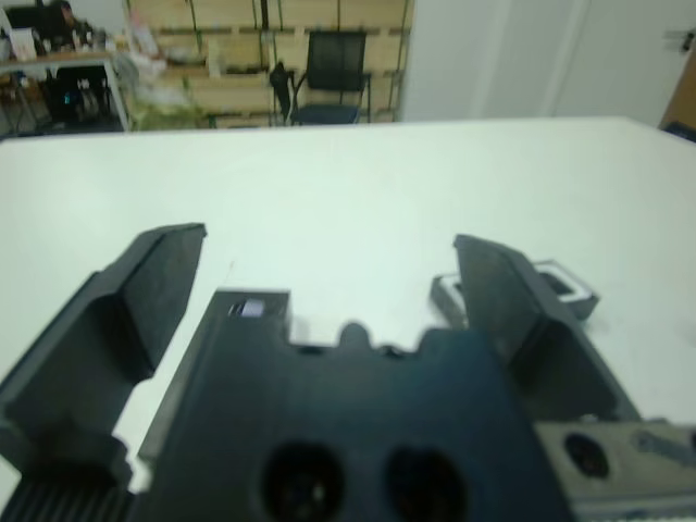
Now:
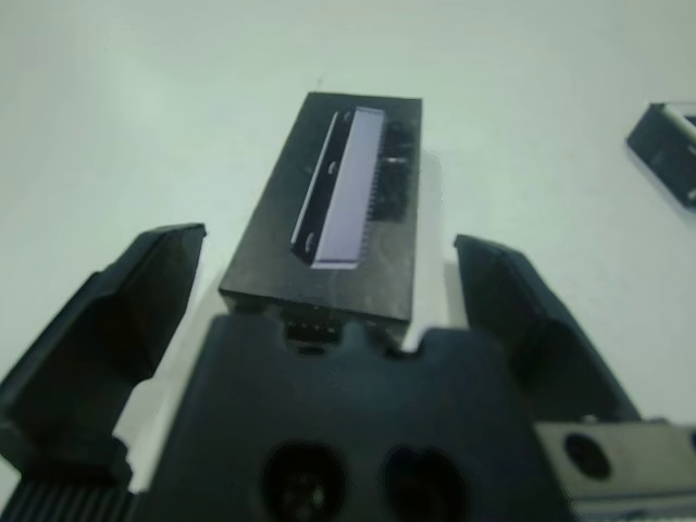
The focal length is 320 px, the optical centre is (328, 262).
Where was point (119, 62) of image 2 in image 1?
[72, 255]
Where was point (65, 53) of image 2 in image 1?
[24, 245]
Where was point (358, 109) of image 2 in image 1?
[246, 302]
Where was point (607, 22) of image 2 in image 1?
[427, 202]
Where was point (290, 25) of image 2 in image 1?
[212, 218]
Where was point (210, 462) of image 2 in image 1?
on the gripper
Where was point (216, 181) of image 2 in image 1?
hidden
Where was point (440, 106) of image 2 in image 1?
[311, 280]
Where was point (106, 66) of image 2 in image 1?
[61, 259]
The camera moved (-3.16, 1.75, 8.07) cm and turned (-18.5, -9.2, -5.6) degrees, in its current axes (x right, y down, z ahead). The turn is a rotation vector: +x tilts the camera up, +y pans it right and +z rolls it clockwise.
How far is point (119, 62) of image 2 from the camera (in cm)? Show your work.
In image 1: (72, 255)
Lens distortion: small
Corrected for the turn = (72, 255) rotated by (18.5, 9.2, 5.6) degrees = (140, 131)
Disparity in y = 131 - 62 = 69 px
Pixels from centre = 131 - 262 = -131 px
Depth = (focal length × move down - pixels from centre × move ahead) / disparity = (320 × 1.75 - (-131) × 8.07) / 69 = (560 - (-1057.17)) / 69 = 1617.17 / 69 = 23.4 cm
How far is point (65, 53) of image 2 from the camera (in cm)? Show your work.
In image 1: (24, 245)
Lens distortion: too large to triangulate
Depth ≈ 24.5 cm
